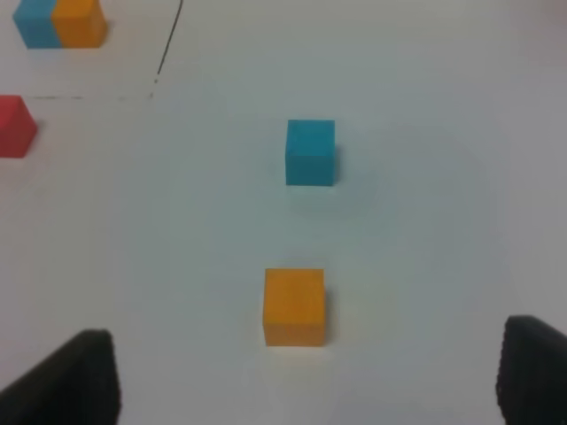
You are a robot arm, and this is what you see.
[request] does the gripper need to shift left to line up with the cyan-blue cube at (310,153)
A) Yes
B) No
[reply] B
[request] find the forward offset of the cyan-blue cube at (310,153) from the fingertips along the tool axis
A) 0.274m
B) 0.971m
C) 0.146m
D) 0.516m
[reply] A
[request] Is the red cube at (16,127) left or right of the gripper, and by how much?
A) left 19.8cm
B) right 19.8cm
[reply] A
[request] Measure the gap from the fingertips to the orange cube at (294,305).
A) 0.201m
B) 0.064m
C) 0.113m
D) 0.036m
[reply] A
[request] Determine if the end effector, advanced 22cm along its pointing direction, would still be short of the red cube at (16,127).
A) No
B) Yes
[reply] B
